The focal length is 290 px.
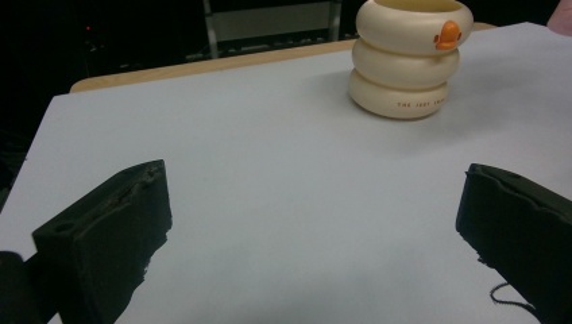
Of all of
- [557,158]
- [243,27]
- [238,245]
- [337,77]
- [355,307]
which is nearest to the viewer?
[355,307]

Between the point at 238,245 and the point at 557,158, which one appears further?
the point at 557,158

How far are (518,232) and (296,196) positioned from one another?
6.02 inches

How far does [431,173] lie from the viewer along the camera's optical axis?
234 millimetres

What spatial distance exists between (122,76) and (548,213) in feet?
1.610

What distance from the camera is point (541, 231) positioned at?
0.065 metres

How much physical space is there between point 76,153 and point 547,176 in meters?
0.394

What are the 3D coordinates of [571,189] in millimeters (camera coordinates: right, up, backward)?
(217, -21, -220)

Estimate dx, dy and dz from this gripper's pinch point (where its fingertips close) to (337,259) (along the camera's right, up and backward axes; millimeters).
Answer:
(21, -52, -63)

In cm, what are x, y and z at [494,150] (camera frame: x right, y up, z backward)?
(18.6, 1.0, -25.8)

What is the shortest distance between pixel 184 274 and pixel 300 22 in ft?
5.943

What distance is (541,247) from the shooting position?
0.214ft

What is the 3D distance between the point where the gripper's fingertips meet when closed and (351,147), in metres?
0.156

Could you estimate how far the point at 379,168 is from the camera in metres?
0.239

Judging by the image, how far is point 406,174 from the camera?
0.233 m

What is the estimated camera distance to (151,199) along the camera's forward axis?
7.5cm

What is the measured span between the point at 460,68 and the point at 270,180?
33.5 centimetres

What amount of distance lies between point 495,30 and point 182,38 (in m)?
1.493

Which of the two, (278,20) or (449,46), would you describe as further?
(278,20)

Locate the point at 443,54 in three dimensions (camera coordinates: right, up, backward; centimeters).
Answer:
(13.8, 9.4, -25.3)

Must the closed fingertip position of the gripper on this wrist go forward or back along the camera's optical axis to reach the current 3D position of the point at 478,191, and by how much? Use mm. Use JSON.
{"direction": "back", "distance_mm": 32}

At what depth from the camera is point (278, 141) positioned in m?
0.268

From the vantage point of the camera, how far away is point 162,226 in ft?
0.263

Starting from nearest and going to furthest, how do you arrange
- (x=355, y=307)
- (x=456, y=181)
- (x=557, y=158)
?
(x=355, y=307) → (x=456, y=181) → (x=557, y=158)

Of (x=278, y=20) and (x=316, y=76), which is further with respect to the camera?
(x=278, y=20)

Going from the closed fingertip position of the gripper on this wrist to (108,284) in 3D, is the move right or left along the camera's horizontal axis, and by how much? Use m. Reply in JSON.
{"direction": "left", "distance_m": 0.047}

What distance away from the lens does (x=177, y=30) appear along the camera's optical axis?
5.108 feet
